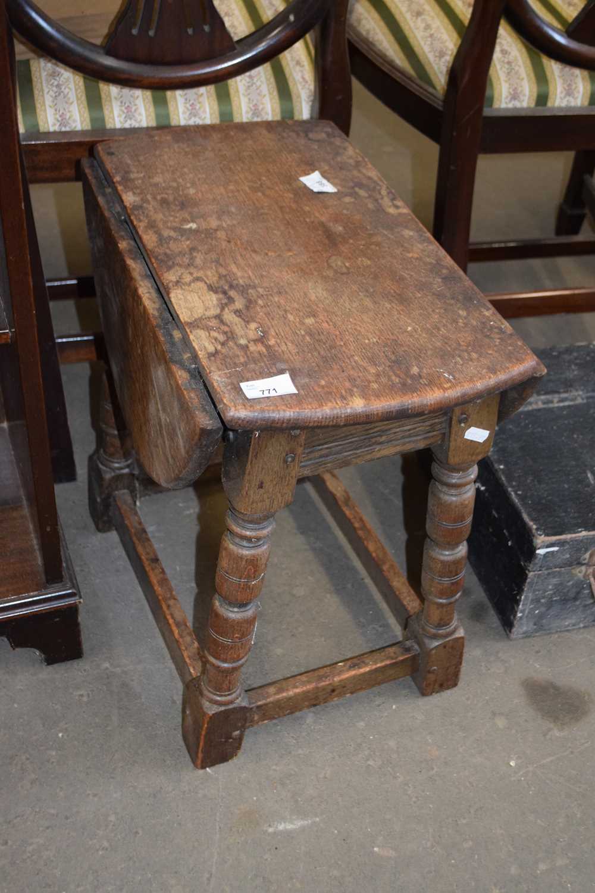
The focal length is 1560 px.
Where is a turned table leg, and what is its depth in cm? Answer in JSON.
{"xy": [238, 589], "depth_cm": 171.5}
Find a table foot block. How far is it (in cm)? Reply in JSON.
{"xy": [436, 657], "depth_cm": 193.9}
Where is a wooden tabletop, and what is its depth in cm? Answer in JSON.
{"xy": [306, 278], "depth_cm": 169.7}
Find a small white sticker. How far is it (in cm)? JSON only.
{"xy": [269, 387], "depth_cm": 156.4}
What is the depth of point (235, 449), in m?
1.615
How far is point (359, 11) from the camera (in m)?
2.235
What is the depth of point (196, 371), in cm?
160.3
